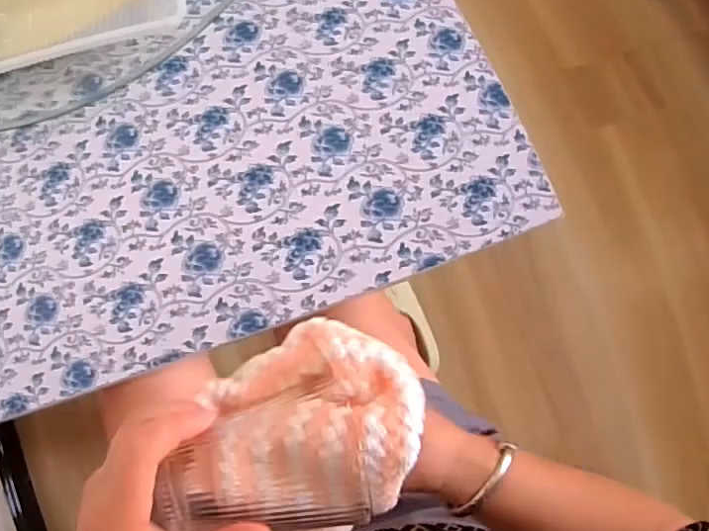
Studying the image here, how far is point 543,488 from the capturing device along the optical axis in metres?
0.29

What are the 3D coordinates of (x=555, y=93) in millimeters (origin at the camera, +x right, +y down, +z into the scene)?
(395, -328, 1098)

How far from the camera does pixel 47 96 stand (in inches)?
17.94

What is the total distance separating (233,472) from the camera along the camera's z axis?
25.9cm

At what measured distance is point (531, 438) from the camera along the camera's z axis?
38.64 inches

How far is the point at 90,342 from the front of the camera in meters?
0.42

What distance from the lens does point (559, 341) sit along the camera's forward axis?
101.0cm

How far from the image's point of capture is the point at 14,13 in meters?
0.44

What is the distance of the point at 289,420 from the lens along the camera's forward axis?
0.860 feet

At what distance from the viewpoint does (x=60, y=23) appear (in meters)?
0.45
